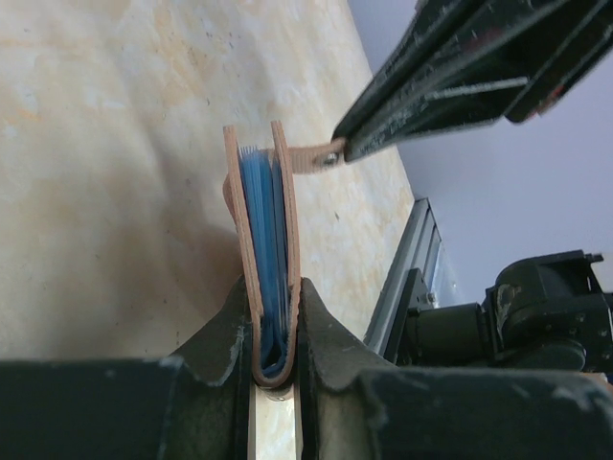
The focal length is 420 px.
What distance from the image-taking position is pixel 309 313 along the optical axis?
103 mm

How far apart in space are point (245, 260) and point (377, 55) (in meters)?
0.549

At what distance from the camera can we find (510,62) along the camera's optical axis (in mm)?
167

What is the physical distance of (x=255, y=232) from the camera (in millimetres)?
111

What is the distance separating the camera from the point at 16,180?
0.361 feet

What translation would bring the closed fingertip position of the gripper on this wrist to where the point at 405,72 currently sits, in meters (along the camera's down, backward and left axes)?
(-0.076, -0.002, -0.047)

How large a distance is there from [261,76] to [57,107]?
0.506 ft

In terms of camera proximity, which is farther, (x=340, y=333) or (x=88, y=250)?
(x=88, y=250)

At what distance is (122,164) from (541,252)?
24.90 inches

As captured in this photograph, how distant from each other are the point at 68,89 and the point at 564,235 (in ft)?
2.131

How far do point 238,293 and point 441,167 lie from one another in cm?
56.4

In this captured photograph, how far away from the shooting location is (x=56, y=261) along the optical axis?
0.378 feet

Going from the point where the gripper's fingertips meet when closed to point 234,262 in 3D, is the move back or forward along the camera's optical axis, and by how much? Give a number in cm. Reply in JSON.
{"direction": "forward", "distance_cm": 4.3}

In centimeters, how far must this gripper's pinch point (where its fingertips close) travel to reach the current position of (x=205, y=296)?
3.7

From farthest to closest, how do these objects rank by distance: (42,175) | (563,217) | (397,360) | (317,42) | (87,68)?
(563,217), (317,42), (397,360), (87,68), (42,175)

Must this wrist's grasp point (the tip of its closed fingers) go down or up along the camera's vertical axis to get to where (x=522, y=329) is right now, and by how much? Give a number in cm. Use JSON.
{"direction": "down", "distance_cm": 5.1}

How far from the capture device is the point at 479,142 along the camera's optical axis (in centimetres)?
59.7

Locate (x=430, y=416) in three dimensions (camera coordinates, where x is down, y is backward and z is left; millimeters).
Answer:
(14, -32, -9)

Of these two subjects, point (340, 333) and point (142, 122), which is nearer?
point (340, 333)

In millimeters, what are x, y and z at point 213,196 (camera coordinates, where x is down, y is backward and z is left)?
(-15, -188, 43)

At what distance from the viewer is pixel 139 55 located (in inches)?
6.52

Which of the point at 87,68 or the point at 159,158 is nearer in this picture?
the point at 87,68

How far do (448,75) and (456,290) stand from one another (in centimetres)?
58.2

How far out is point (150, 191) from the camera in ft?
0.508

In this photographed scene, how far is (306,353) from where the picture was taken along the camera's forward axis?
83 millimetres

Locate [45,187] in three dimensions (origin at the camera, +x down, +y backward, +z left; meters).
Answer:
(-0.013, -0.117, 0.078)

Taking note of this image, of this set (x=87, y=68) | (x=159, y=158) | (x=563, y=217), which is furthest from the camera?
(x=563, y=217)
